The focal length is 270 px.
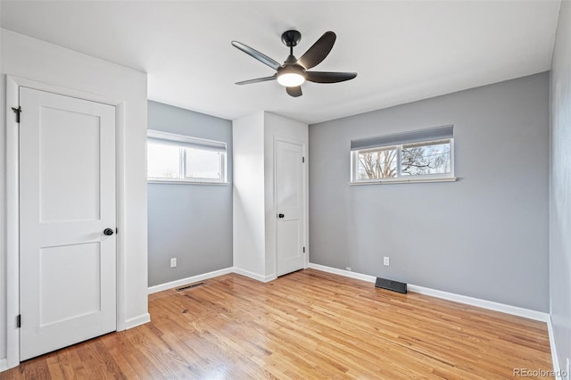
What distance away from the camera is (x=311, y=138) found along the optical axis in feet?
15.4

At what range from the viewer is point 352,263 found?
163 inches

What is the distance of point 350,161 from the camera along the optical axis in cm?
422

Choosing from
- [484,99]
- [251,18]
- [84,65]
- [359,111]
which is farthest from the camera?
[359,111]

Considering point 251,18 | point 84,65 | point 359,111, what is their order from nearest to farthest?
point 251,18 < point 84,65 < point 359,111

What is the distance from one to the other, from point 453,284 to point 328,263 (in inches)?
69.8

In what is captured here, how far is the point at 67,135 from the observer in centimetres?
227

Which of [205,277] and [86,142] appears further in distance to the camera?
[205,277]

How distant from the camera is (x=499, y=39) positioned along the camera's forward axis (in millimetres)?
2141

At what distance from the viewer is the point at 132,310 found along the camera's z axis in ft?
8.55

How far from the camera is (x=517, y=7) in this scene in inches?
70.1

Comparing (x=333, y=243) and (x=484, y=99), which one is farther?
(x=333, y=243)

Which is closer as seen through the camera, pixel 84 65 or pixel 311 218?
pixel 84 65

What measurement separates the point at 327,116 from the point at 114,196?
3069 mm

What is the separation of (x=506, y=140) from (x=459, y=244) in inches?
48.7

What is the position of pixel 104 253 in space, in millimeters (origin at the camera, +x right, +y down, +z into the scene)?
(-1615, 570, 2445)

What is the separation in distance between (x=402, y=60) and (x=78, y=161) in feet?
9.73

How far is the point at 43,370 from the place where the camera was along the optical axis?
197 cm

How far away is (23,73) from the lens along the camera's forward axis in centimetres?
207

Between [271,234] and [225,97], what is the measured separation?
6.60ft

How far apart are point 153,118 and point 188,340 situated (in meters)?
2.66

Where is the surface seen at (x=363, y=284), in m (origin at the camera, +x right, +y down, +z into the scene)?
(1.10, 1.32, 3.85)

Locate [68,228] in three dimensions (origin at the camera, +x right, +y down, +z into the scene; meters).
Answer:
(-1.80, 0.32, 2.27)
